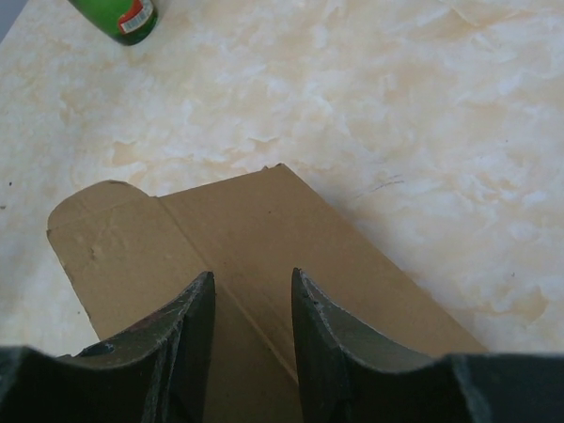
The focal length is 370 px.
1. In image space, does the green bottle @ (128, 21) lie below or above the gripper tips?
The green bottle @ (128, 21) appears above the gripper tips in the image.
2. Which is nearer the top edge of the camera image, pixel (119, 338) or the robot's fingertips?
The robot's fingertips are closer to the top edge than pixel (119, 338).
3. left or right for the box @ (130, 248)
That's left.
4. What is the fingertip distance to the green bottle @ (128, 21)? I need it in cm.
I estimate 34.9cm.
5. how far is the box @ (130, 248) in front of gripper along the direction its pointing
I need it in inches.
0.8in from the fingertips.
